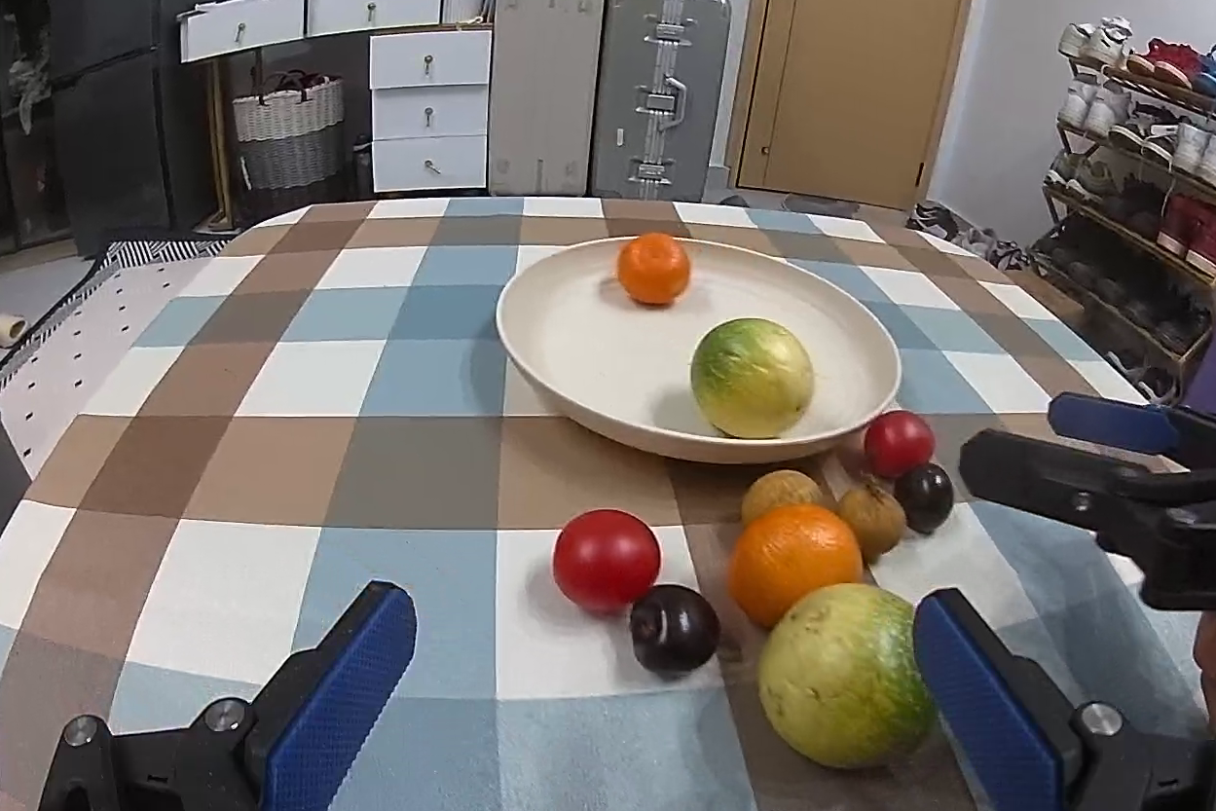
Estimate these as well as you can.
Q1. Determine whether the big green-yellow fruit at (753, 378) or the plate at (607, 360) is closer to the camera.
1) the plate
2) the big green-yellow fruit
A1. 2)

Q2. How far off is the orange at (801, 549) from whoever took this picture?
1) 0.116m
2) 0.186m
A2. 2)

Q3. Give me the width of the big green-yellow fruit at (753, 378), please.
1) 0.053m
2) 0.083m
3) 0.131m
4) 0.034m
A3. 1)

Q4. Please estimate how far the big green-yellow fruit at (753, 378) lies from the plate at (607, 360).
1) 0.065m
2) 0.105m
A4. 2)

